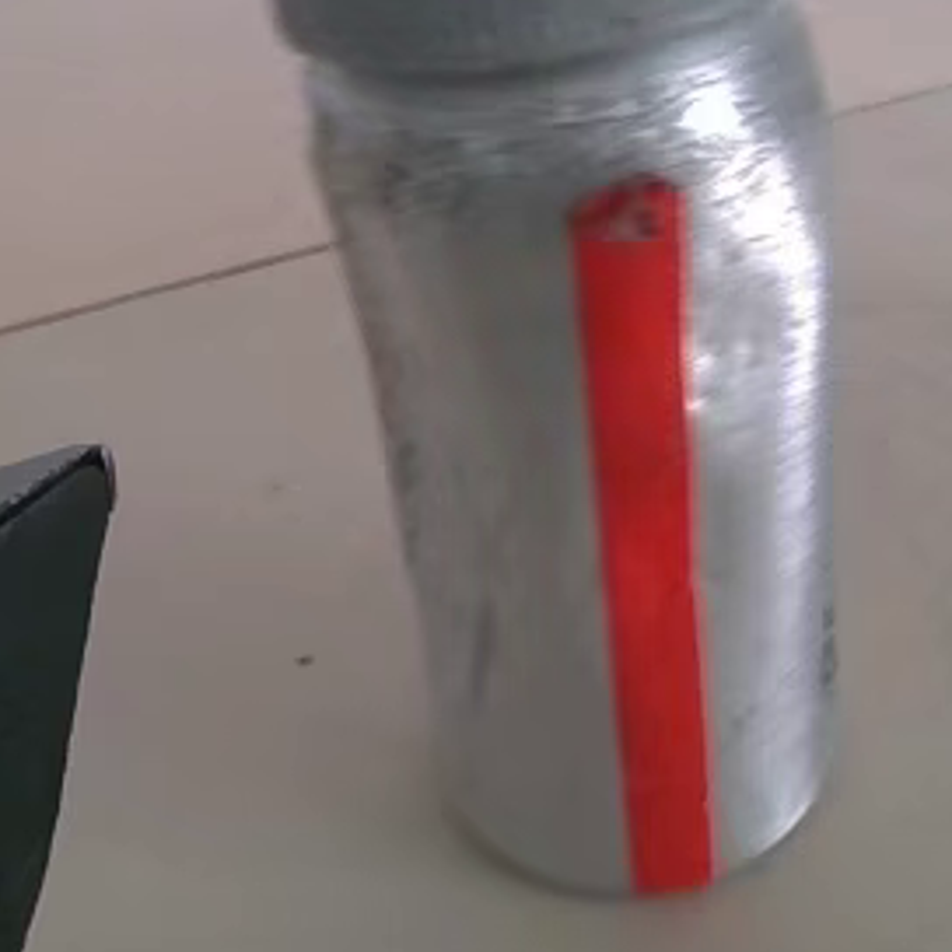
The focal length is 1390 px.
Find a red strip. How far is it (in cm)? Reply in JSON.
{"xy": [642, 523], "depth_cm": 14.3}
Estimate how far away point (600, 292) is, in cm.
12.9
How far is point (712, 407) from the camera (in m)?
0.138
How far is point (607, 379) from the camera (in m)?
0.133
